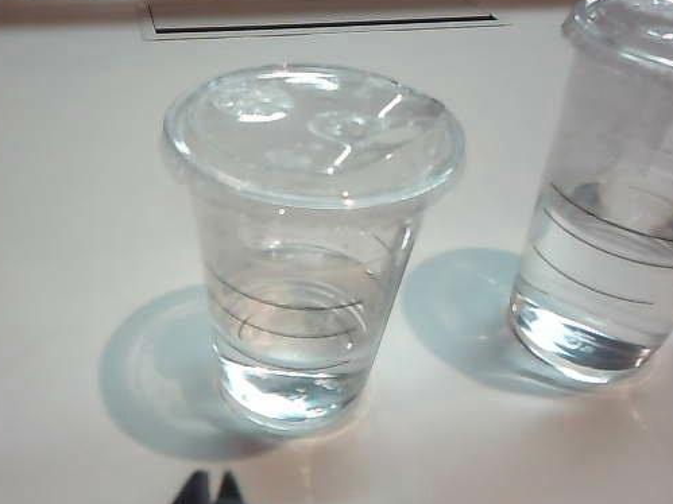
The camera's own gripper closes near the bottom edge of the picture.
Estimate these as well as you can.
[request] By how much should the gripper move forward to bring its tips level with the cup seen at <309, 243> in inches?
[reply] 3.6
